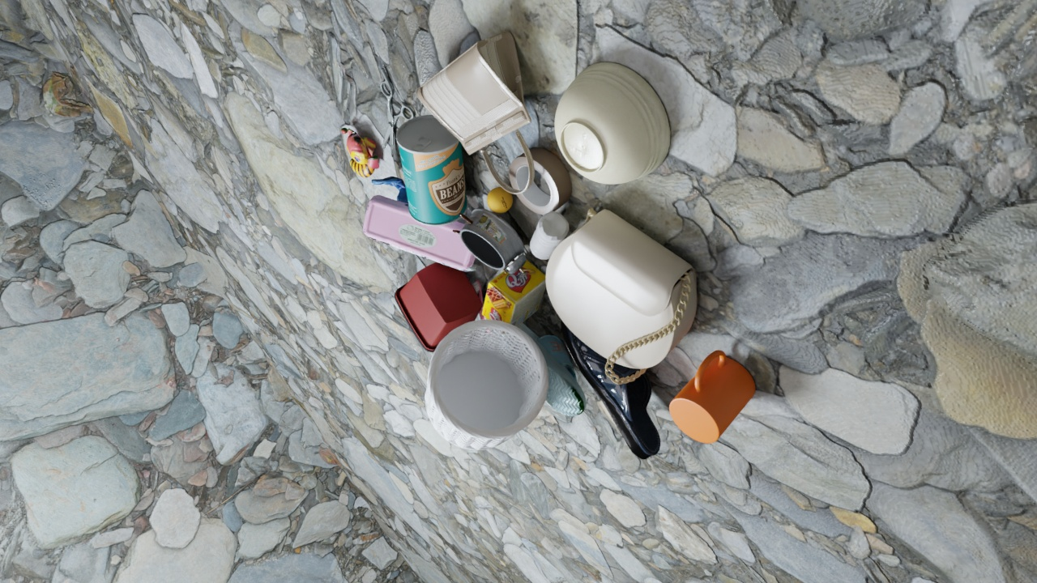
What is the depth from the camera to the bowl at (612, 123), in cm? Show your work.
Edge pixels: (611, 62), (611, 185)
True span parallel to the image plane ≈ 14.8 cm
Apparent span = 185 - 62 = 123 px
Focal length ≈ 740 px
Distance from the camera = focal length * true span / apparent span = 740 * 14.8 / 123 = 89.0 cm
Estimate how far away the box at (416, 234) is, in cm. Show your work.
Edge pixels: (362, 224), (474, 256)
True span parallel to the image plane ≈ 20.4 cm
Apparent span = sqrt((474 - 362)^2 + (256 - 224)^2) = 116 px
Distance from the camera = focal length * true span / apparent span = 740 * 20.4 / 116 = 130.1 cm
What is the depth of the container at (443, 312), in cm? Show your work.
Edge pixels: (408, 324), (470, 278)
True span parallel to the image plane ≈ 14.7 cm
Apparent span = sqrt((470 - 408)^2 + (324 - 278)^2) = 77 px
Distance from the camera = focal length * true span / apparent span = 740 * 14.7 / 77 = 141.3 cm
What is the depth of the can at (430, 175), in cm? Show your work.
Edge pixels: (423, 115), (445, 223)
True span parallel to the image plane ≈ 17.5 cm
Apparent span = sqrt((445 - 423)^2 + (223 - 115)^2) = 110 px
Distance from the camera = focal length * true span / apparent span = 740 * 17.5 / 110 = 117.7 cm
